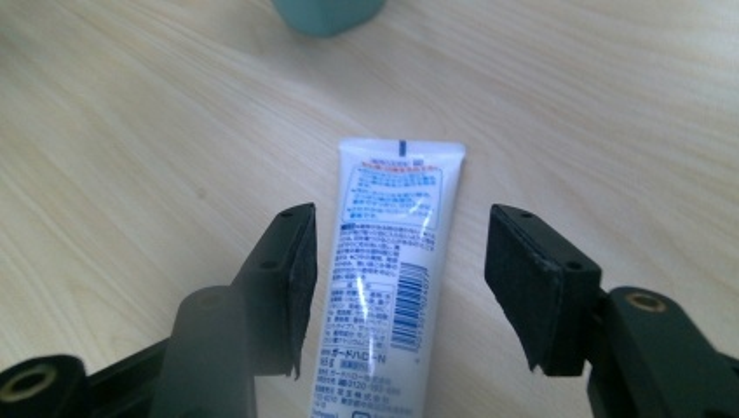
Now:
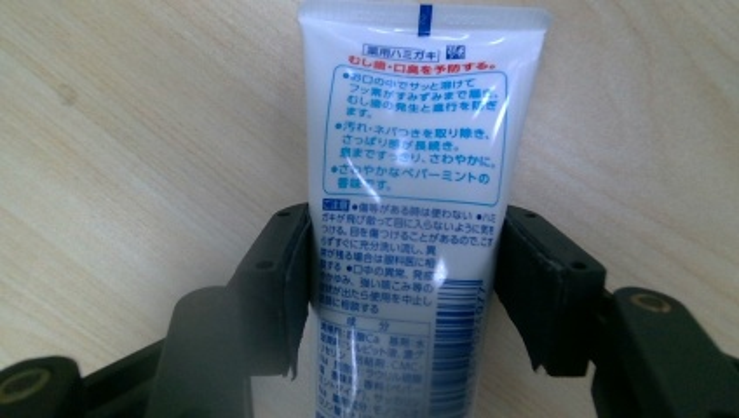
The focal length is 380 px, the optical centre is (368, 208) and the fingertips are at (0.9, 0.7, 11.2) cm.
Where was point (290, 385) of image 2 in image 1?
[294, 385]
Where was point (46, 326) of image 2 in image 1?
[147, 336]
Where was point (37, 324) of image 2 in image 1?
[142, 335]
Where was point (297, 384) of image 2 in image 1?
[300, 382]
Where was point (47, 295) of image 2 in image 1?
[155, 313]
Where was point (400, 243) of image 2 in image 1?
[380, 243]
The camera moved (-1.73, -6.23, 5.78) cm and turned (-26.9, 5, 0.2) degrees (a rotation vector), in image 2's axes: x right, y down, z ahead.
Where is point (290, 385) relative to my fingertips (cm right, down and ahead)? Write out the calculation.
Same point in image 1: (294, 385)
Lens distortion: small
Without the rotation = (294, 385) rotated by (26.9, -5, -0.2) degrees = (267, 197)
Shift in y = 197 - 385 = -188 px
Pixels from centre = 197 - 208 = -11 px
Depth = (focal length * move down - pixels from centre * move ahead) / shift = (380 * (-6.23) - (-11) * 5.78) / (-188) = (-2367.4 - (-63.58)) / (-188) = -2303.82 / (-188) = 12.3 cm
Right of the camera = (x - centre x) * depth / focal length = (290 - 368) * 12.3 / 380 = -2.5 cm
Down from the camera = (y - centre y) * depth / focal length = (385 - 208) * 12.3 / 380 = 5.7 cm
Offset = (right, down, depth) - fingertips = (-2.5, 5.7, 12.3) - (0.9, 0.7, 11.2) = (-3.4, 5.0, 1.1) cm
Between the fingers? no
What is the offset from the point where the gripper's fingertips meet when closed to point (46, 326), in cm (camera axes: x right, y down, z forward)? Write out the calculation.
Same point in image 1: (147, 336)
Lens distortion: small
Without the rotation = (147, 336) rotated by (26.9, -5, -0.2) degrees = (111, 155)
Shift in y = 155 - 326 = -171 px
Pixels from centre = 155 - 208 = -53 px
Depth = (focal length * move down - pixels from centre * move ahead) / shift = (380 * (-6.23) - (-53) * 5.78) / (-171) = (-2367.4 - (-306.34)) / (-171) = -2061.06 / (-171) = 12.1 cm
Right of the camera ~ -10.4 cm
Down from the camera ~ 3.8 cm
Offset = (right, down, depth) - fingertips = (-10.4, 3.8, 12.1) - (0.9, 0.7, 11.2) = (-11.3, 3.1, 0.9) cm
Between the fingers? no
